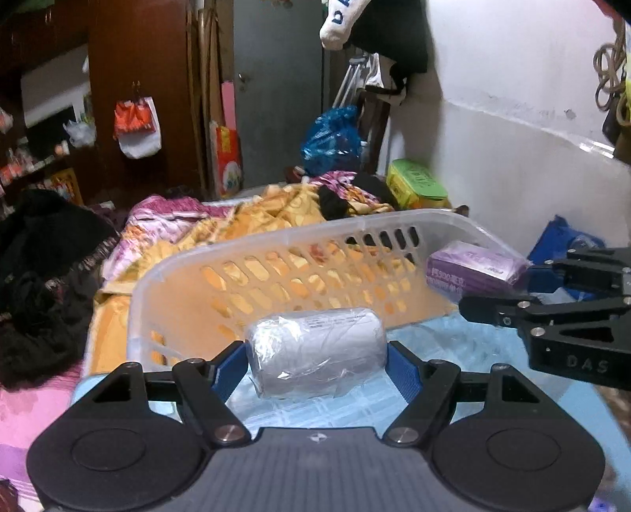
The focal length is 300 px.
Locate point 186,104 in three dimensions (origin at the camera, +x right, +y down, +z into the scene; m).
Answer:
(-0.921, -1.250, 1.678)

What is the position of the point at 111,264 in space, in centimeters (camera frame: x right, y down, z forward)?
(-69.1, -5.1, 82.4)

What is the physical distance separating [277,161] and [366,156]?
4.094ft

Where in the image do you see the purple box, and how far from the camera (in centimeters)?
(473, 270), 18.9 centimeters

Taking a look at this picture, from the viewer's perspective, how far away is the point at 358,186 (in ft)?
3.644

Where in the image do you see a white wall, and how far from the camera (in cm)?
(512, 158), 71.4 cm

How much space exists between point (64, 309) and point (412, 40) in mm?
1555

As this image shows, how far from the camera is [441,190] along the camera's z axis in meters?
1.038

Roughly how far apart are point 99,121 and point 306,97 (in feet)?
5.622

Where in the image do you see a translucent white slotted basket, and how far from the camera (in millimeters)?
[276,252], 216 millimeters

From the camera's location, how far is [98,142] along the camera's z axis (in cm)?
158.9

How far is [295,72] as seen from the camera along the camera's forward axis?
200.5cm

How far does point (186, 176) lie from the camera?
2.003m

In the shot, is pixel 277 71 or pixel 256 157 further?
pixel 256 157

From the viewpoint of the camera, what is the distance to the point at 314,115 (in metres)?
2.300

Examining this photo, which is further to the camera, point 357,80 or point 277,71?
point 277,71

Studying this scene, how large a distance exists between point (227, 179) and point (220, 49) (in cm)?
117.5

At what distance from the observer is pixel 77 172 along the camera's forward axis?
1.648 metres

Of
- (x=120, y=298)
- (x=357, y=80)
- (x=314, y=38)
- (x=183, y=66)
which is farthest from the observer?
(x=314, y=38)

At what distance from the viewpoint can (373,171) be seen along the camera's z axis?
148.1 cm
